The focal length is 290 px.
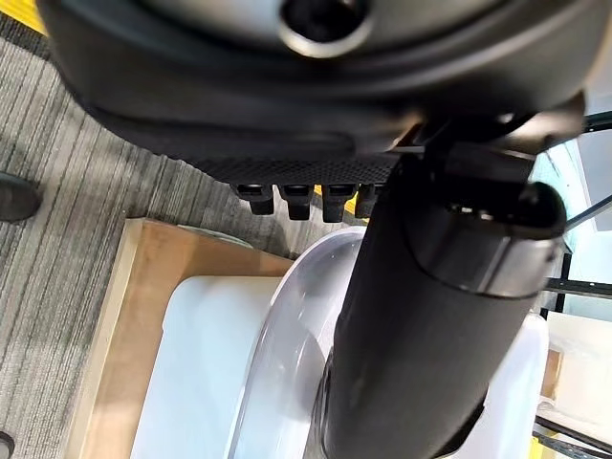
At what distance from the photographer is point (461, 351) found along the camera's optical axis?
0.213 feet

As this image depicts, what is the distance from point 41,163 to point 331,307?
1.646 feet

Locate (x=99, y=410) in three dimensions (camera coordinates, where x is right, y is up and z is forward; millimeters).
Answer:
(-272, -210, 356)

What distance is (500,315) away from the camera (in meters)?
0.062

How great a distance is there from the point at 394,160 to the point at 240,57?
4.7 centimetres

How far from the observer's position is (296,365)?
13.2cm

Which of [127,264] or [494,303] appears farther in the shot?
[127,264]

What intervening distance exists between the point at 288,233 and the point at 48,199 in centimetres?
40.6

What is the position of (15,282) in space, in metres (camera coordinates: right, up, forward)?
(-0.424, -0.059, 0.399)

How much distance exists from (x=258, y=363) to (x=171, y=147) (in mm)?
100

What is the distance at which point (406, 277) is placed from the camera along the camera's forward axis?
0.207 ft

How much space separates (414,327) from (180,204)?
53.4 centimetres

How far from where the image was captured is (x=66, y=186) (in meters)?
0.426

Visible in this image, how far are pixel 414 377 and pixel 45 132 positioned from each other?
1.863ft

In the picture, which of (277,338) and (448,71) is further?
(277,338)

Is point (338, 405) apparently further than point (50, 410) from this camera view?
No

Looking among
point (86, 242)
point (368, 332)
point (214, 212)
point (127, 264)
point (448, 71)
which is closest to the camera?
point (448, 71)

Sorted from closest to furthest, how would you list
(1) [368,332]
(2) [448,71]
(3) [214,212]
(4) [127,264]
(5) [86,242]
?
(2) [448,71]
(1) [368,332]
(4) [127,264]
(5) [86,242]
(3) [214,212]

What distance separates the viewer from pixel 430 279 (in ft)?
0.198

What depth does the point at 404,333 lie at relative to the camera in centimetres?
6.6

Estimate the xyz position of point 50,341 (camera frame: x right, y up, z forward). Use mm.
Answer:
(-399, -150, 425)

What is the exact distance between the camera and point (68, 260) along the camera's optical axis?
43.2 cm

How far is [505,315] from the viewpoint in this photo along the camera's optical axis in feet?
0.203
